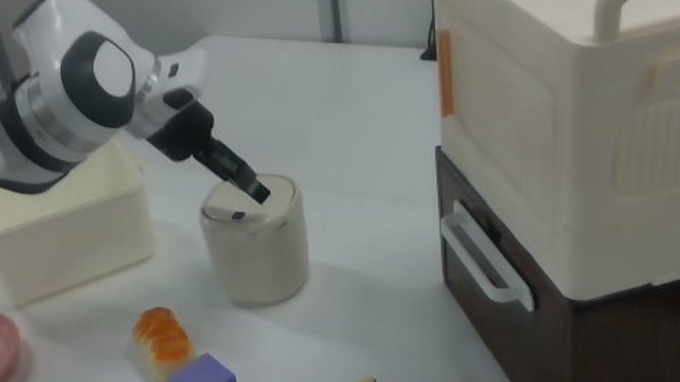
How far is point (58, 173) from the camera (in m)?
0.918
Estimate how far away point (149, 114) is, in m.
0.968
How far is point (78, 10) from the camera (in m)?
0.908
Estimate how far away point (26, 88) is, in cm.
87.5
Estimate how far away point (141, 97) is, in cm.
95.6
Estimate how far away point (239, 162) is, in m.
1.016
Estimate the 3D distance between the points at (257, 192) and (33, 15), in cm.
34.2
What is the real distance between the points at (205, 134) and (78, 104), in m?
0.196
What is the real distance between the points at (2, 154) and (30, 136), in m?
0.040
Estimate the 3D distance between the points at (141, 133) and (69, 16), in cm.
15.2
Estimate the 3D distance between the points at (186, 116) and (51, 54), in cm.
17.9
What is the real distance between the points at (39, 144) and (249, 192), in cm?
29.7
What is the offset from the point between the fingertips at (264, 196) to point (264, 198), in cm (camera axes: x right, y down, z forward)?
0.1, 0.2, -1.4
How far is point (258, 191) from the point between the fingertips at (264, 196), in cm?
2.4
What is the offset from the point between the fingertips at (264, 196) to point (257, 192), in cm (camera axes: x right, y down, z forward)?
-0.8, -0.4, -2.3
